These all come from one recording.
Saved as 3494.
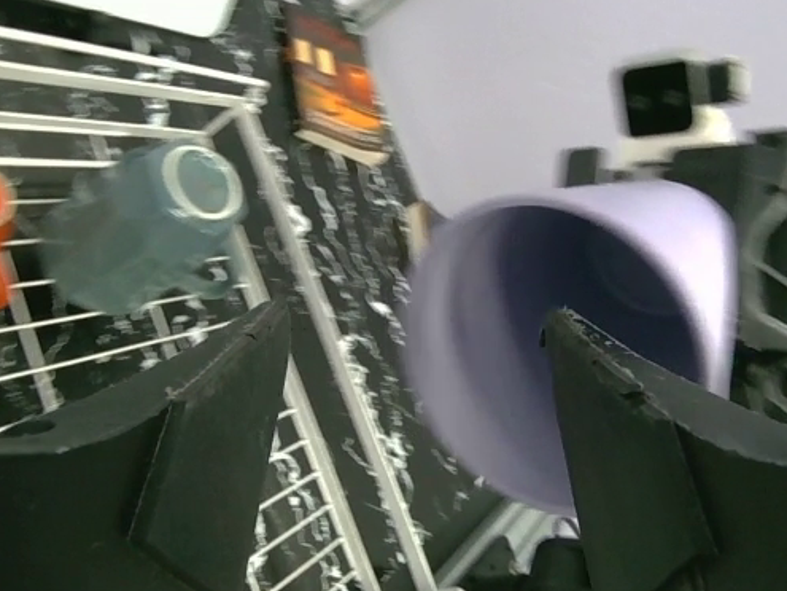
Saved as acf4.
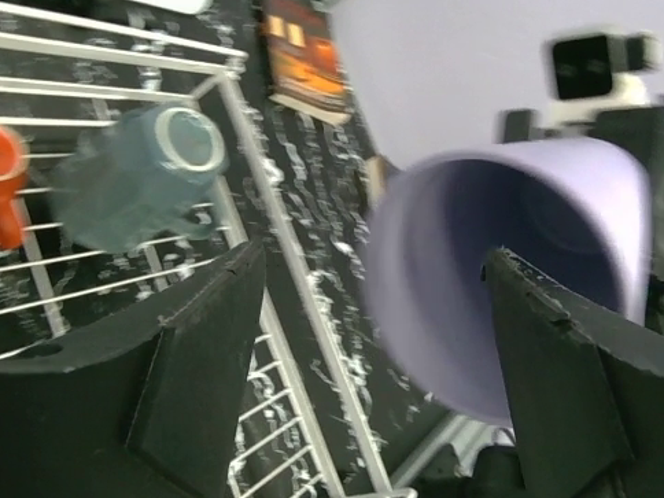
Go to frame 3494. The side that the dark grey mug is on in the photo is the left.
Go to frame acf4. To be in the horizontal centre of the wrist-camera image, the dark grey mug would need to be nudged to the right.
